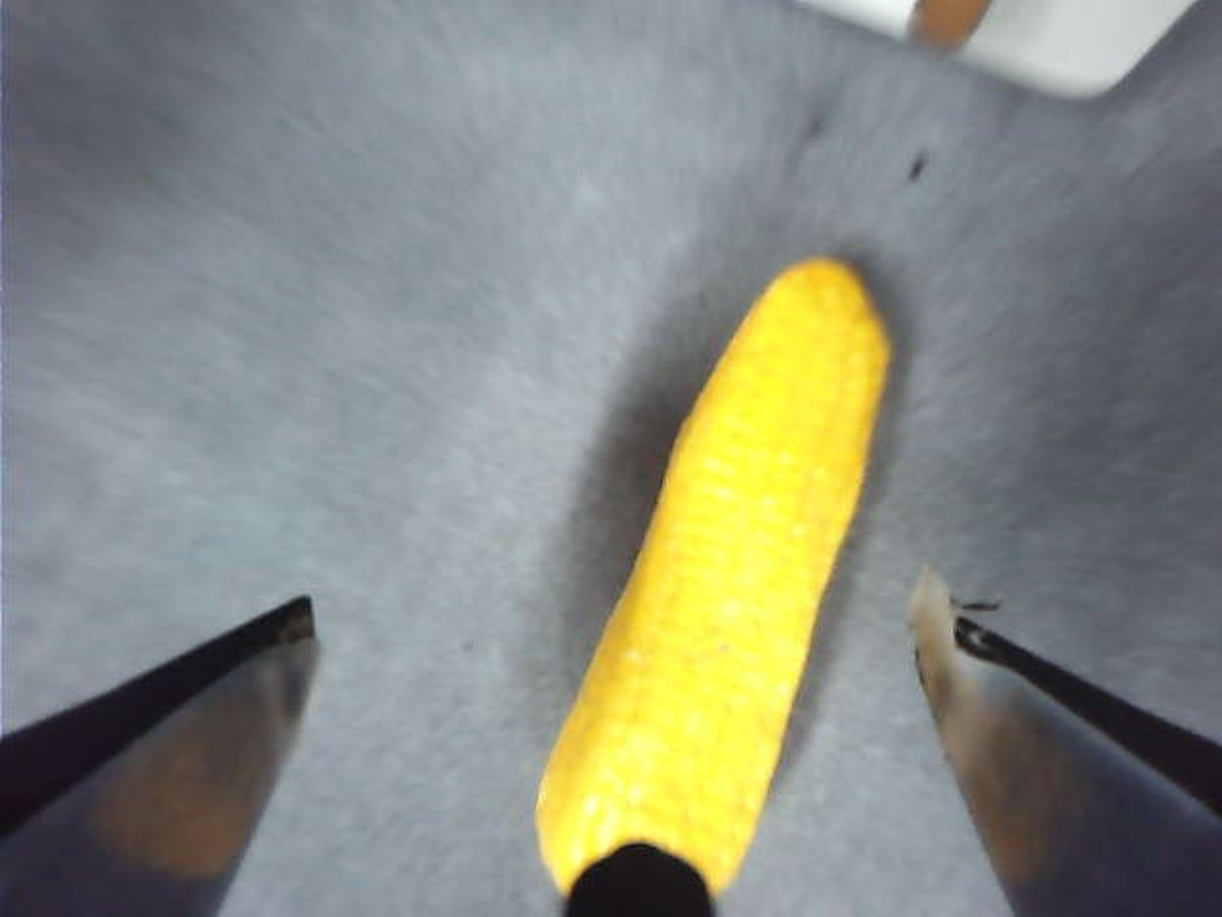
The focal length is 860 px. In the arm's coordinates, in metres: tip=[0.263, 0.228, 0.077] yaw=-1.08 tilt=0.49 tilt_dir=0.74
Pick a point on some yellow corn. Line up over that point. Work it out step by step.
Yellow corn: pixel (669, 746)
Spot straight below the gripper: (645, 606)
Offset right in the picture ≈ 0.006 m
Offset up in the picture ≈ -0.025 m
Picture right, in the arm's axes = (cos(yaw), sin(yaw)) = (cos(-1.08), sin(-1.08)) = (0.471, -0.882)
Picture up, in the arm's axes = (-sin(yaw), cos(yaw)) = (0.882, 0.471)
Move = offset right × picture right + offset up × picture up = 0.006 × (0.471, -0.882) + (-0.025) × (0.882, 0.471) = (-0.019, -0.017) m
New position = tip + move = (0.263, 0.228) + (-0.019, -0.017) = (0.244, 0.211) m
Distance to move = √((-0.019)² + (-0.017)²) = 0.025 m
Lined up to begin with (within 0.02 m)? 0.025 ≥ 0.02, so no
